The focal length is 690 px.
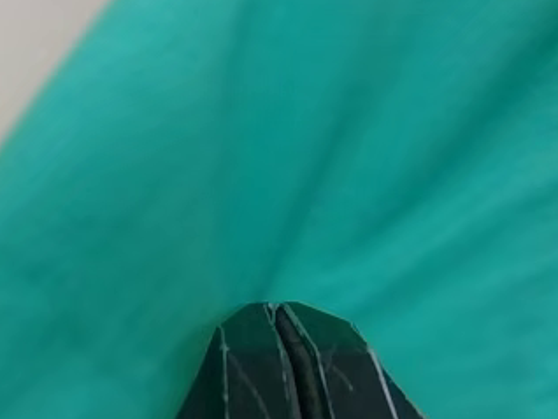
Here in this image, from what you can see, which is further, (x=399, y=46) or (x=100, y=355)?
(x=399, y=46)

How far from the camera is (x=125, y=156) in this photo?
0.08 m

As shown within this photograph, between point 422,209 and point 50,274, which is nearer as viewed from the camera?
point 50,274

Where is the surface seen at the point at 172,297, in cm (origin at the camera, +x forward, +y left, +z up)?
(8.1, 1.3, -1.0)

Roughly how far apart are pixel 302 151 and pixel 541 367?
0.142ft

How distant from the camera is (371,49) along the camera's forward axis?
104 mm

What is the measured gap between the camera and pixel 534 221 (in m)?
0.10

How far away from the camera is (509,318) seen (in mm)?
98

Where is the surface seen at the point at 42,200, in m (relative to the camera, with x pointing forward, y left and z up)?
(0.074, 0.026, 0.001)

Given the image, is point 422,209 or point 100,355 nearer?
point 100,355

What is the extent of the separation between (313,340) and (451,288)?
31 millimetres

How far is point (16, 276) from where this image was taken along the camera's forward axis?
71 mm

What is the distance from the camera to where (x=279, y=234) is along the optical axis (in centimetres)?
9.4

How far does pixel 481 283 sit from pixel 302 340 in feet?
0.12

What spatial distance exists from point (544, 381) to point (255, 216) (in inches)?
1.76

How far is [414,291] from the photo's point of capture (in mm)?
99

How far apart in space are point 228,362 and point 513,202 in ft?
0.18

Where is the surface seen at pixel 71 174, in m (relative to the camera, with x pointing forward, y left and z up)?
(0.076, 0.024, 0.004)

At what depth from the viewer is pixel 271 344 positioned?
0.07 meters

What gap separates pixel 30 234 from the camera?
7.3 centimetres
